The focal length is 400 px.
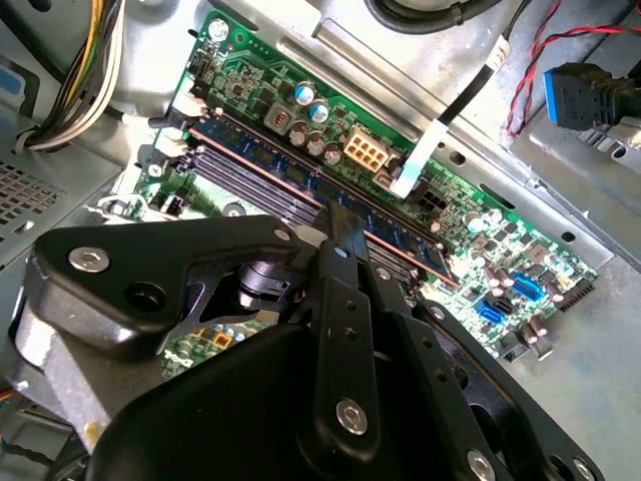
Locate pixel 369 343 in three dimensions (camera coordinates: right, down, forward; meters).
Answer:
(0.010, 0.021, 0.082)

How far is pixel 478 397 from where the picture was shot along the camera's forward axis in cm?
9.7

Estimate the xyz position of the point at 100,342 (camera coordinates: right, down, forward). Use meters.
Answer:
(-0.036, 0.017, 0.065)

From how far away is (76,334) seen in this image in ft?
0.214

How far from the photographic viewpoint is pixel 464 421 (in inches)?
2.77

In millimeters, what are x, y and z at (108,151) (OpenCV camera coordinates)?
(-108, -45, 202)

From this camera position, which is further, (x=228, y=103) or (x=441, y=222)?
(x=441, y=222)

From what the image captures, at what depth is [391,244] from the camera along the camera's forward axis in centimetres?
17.6

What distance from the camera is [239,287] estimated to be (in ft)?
0.351

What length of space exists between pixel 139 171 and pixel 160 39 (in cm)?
6.7

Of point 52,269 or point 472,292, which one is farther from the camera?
point 472,292

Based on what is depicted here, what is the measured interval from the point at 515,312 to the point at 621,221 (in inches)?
4.97

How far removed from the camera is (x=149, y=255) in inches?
3.12

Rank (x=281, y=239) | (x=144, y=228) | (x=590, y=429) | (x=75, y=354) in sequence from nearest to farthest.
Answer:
(x=75, y=354) → (x=144, y=228) → (x=281, y=239) → (x=590, y=429)

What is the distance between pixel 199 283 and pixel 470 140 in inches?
6.45

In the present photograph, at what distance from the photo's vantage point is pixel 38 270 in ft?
0.211

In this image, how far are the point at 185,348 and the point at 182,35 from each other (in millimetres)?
187

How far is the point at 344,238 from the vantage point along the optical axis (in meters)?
0.133

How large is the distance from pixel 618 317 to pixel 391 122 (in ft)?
0.530

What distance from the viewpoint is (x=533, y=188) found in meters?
0.211

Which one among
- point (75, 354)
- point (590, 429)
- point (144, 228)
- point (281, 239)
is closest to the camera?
point (75, 354)

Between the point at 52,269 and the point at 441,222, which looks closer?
the point at 52,269

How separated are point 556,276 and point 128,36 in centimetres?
25.3
